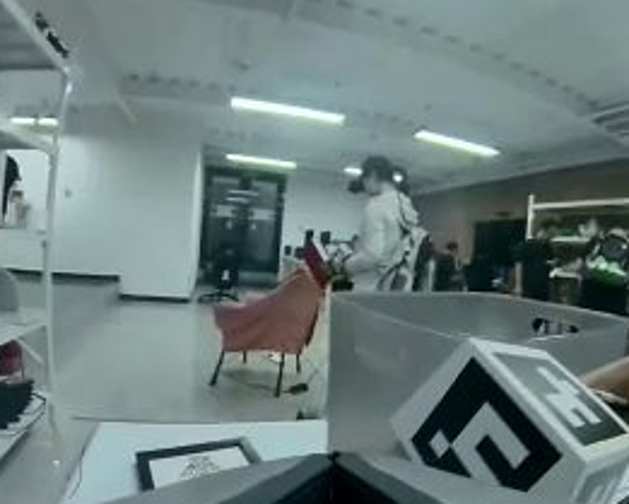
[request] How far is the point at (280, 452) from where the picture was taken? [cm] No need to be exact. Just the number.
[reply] 49
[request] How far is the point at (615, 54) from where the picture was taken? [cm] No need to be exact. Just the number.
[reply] 235
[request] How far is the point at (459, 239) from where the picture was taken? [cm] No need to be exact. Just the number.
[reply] 536
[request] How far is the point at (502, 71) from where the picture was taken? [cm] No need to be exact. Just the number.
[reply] 301
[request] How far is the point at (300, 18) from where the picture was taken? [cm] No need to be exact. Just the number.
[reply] 253
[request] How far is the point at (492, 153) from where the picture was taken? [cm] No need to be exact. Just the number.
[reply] 447
